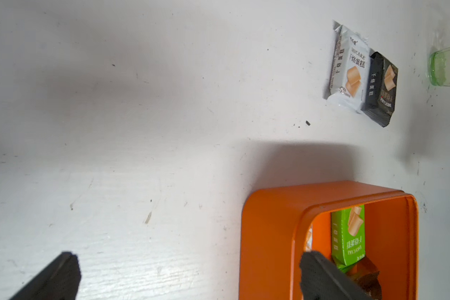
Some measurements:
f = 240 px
How far sideways, vertically and forward or back is the white packet seen at <350, 58> from the tool tip? Roughly is fine.
Right: 18 centimetres, up: 3 centimetres and forward: 21 centimetres.

What direction, left or right, puts the gripper in line with the black packet seen at <383, 75>?
Right.

What's the straight-line gap from fingertip to the green packet seen at <348, 228>? Roughly is fine.
~23 centimetres.

Tell me whether the jaws would still fall short of the black packet seen at <383, 75> once pushed 30 centimetres along their axis. True or false?
False.

